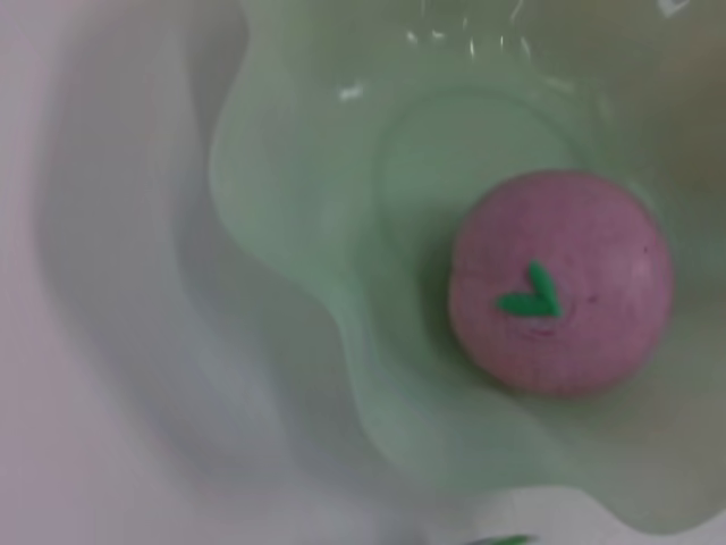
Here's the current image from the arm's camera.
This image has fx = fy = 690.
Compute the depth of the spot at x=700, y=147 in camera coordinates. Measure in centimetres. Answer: Close to 26.1 centimetres.
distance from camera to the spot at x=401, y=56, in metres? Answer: Roughly 0.253 metres from the viewpoint.
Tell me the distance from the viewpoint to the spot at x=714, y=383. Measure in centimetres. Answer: About 21.0 centimetres.
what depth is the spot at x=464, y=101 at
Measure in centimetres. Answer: Estimated at 26.0 centimetres.
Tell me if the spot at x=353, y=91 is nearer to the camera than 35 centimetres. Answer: yes
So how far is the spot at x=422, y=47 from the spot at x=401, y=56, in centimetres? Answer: Best guess: 1.1 centimetres.
